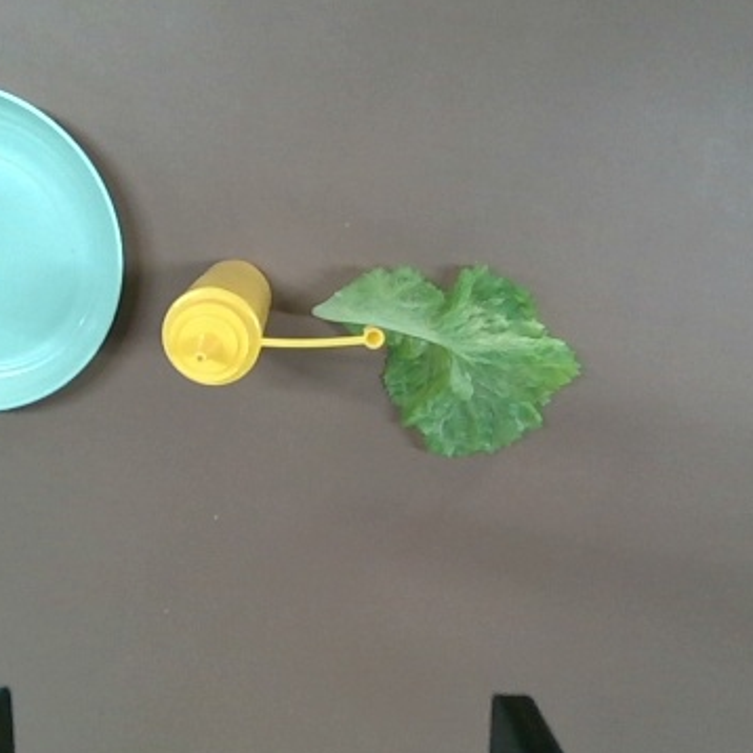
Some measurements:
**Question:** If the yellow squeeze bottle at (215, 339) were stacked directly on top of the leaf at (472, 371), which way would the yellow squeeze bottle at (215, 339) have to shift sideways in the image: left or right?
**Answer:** right

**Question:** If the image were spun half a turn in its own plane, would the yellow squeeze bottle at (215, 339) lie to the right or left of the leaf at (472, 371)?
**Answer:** right

